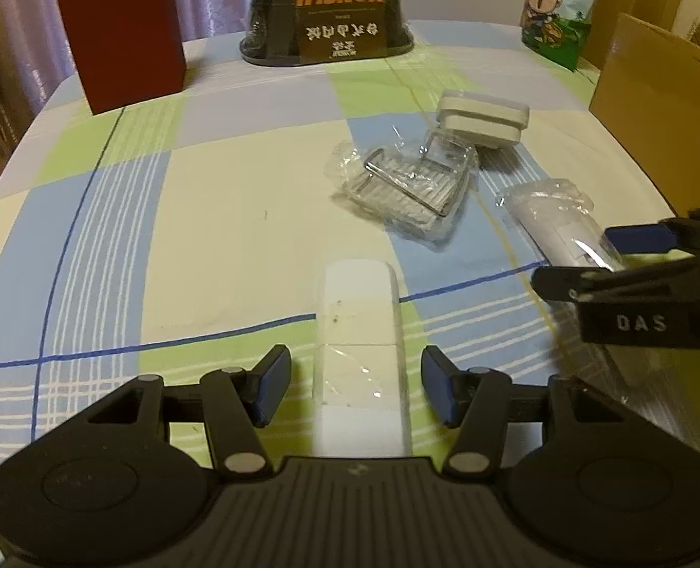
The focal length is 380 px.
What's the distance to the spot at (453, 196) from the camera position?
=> I'd estimate 0.210 metres.
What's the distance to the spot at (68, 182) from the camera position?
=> I'd estimate 0.246 metres.
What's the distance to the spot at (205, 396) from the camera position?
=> I'd estimate 0.088 metres.
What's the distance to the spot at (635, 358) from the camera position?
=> I'd estimate 0.157 metres.
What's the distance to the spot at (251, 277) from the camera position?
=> I'd estimate 0.201 metres.
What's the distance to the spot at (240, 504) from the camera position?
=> I'd estimate 0.052 metres.
